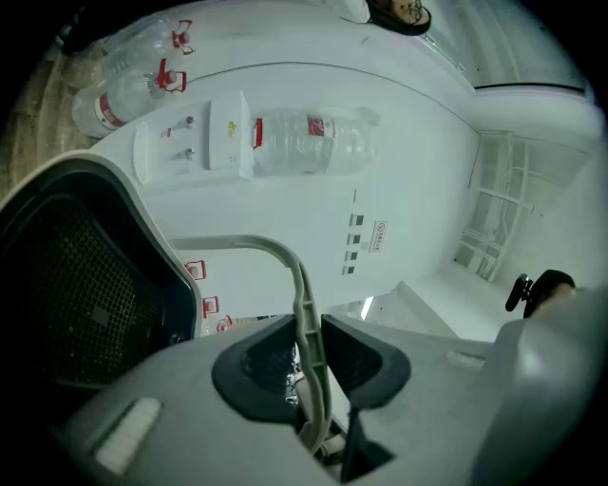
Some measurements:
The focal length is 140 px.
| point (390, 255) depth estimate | 1100 millimetres. |
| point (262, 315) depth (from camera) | 1051 millimetres. |
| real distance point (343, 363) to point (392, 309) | 1960 millimetres. |
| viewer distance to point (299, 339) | 98 millimetres. |
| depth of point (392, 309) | 1550 millimetres. |
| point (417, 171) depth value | 811 millimetres. |
